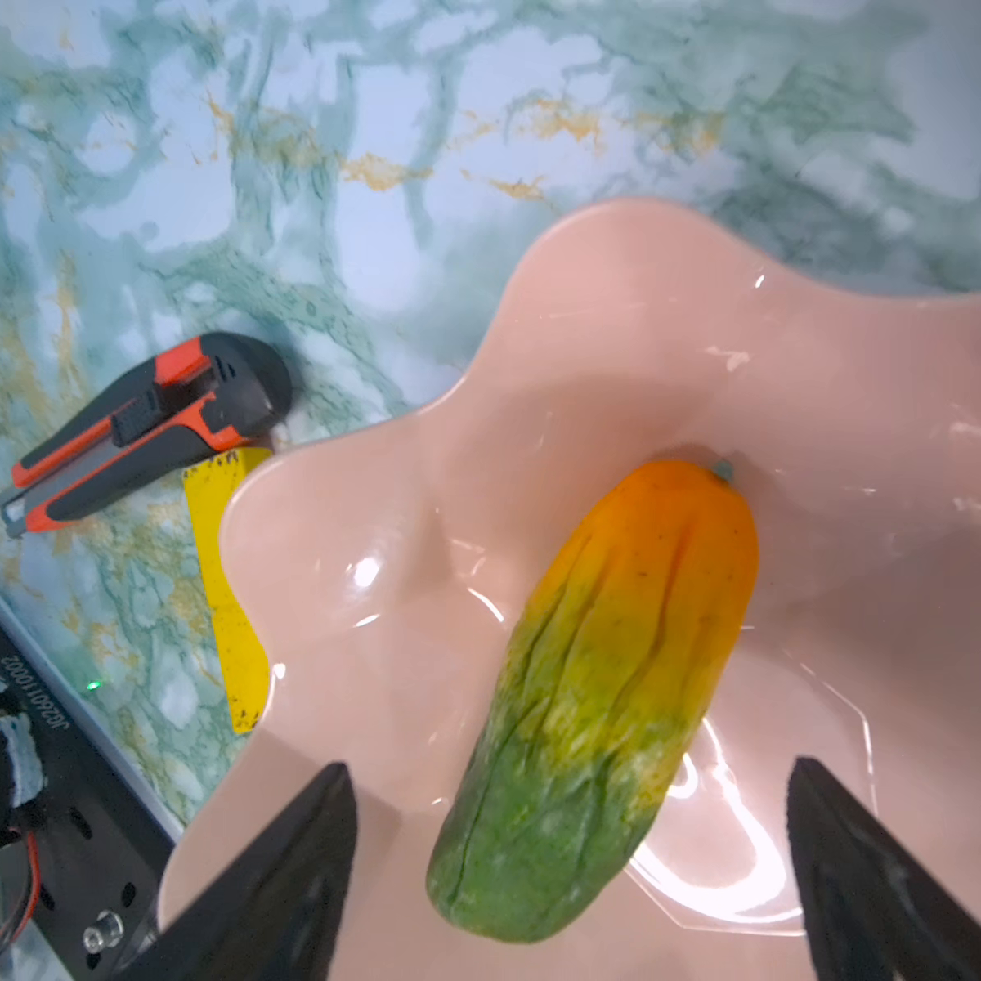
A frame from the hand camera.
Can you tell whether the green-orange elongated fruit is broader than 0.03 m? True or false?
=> true
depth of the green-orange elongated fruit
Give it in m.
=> 0.113 m
